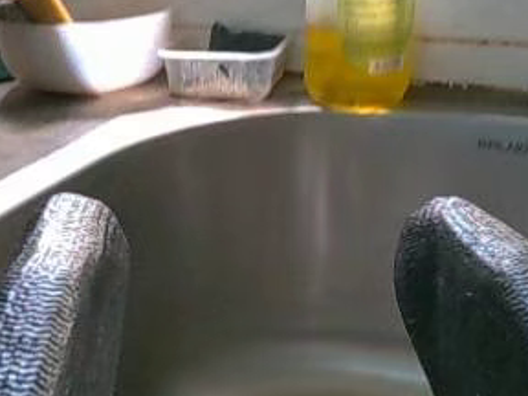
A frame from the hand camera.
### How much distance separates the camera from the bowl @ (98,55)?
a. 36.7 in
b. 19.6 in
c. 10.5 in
b

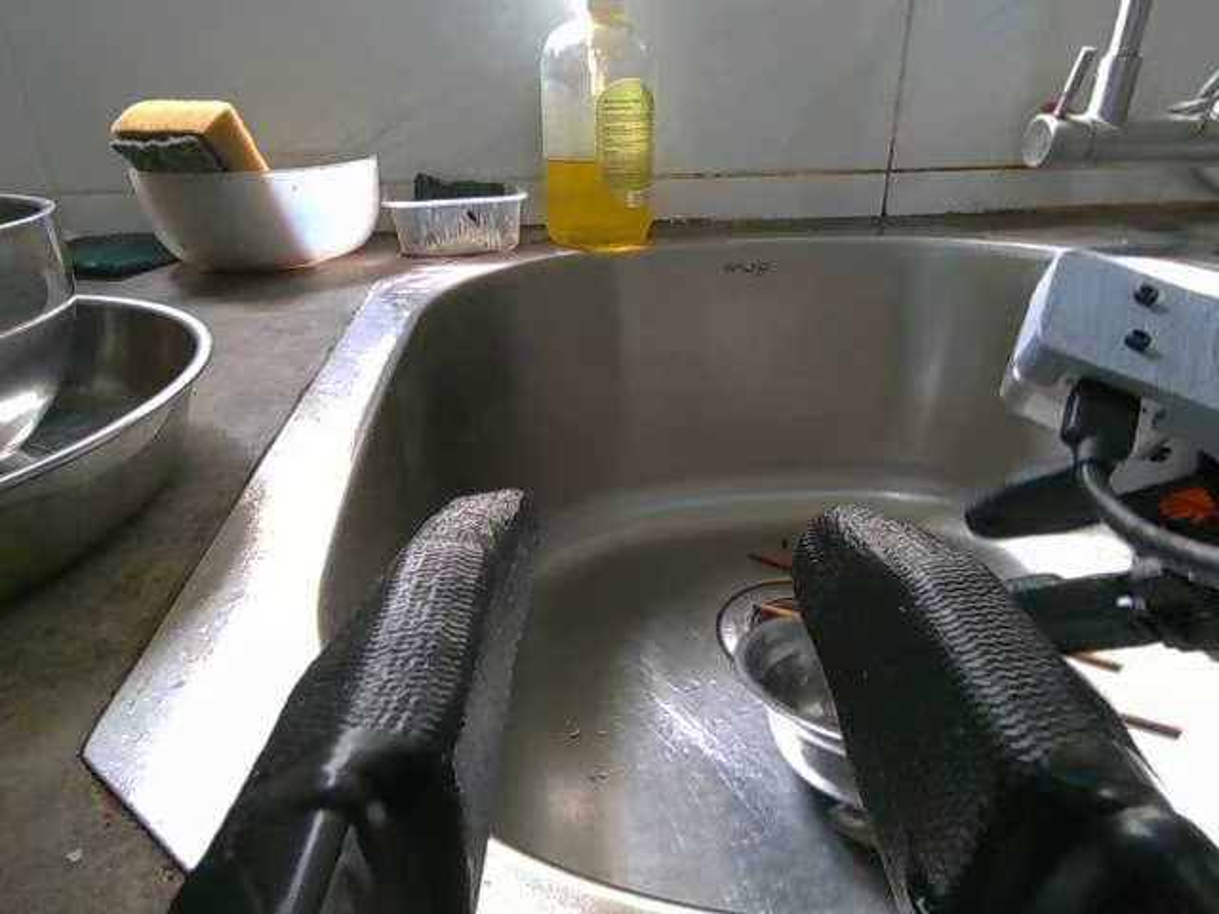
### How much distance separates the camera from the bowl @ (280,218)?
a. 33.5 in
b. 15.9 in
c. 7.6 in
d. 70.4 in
b

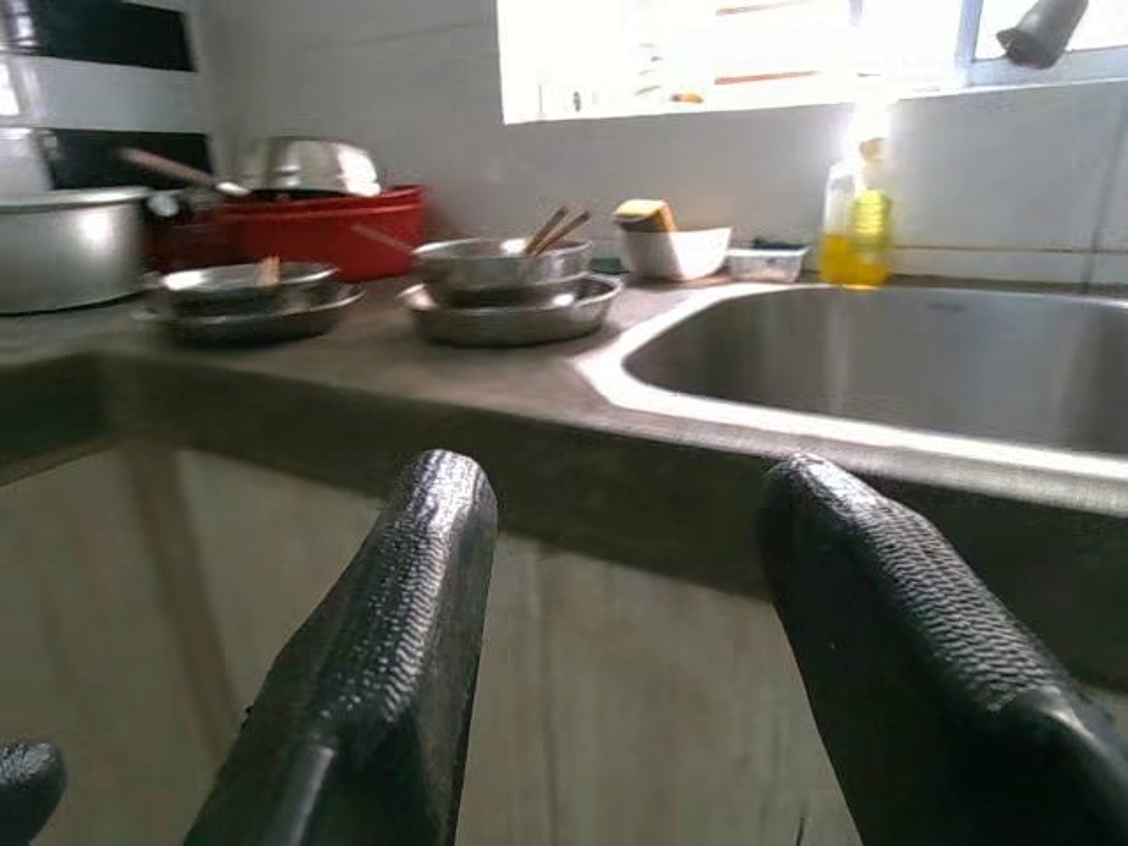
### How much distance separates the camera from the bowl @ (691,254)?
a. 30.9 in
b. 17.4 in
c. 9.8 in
a

